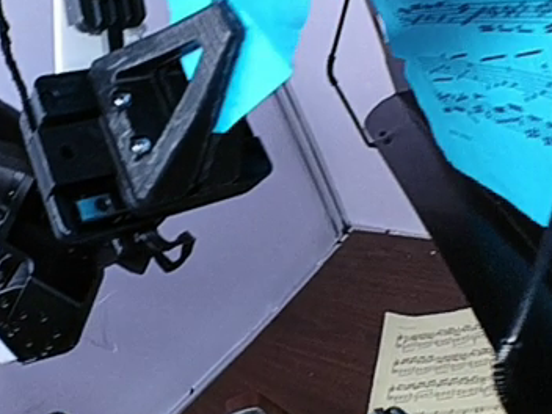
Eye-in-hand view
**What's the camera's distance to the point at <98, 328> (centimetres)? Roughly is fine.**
77 cm, roughly.

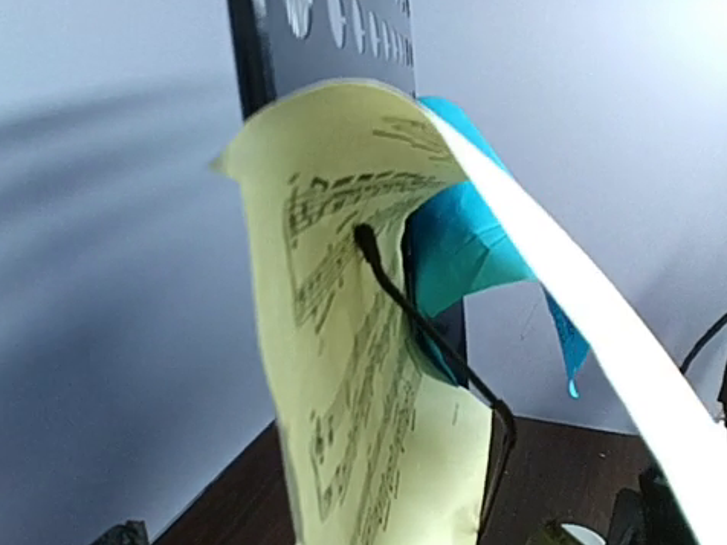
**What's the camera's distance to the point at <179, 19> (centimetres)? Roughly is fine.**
66 cm, roughly.

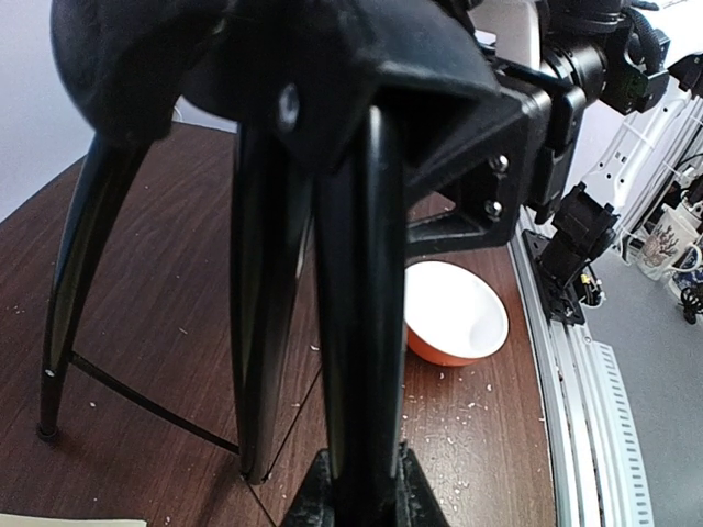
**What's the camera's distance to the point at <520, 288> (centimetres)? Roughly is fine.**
48 cm, roughly.

